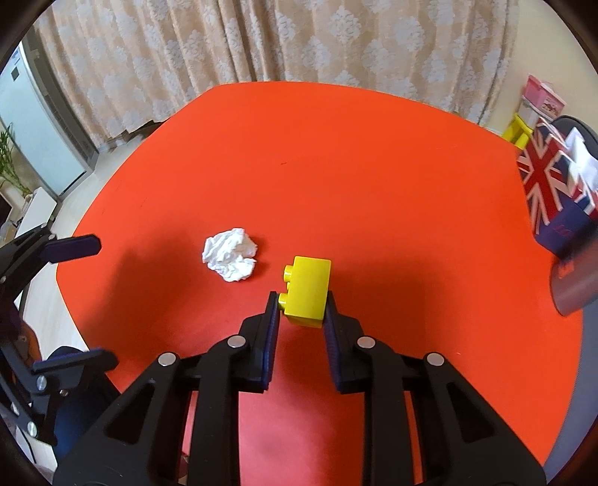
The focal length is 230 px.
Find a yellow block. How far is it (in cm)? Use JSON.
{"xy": [306, 277], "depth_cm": 11.4}
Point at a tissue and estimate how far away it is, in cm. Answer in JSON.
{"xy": [229, 250], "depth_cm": 16.0}
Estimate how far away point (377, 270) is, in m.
0.173
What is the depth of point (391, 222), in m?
0.193
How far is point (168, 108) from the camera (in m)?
1.063
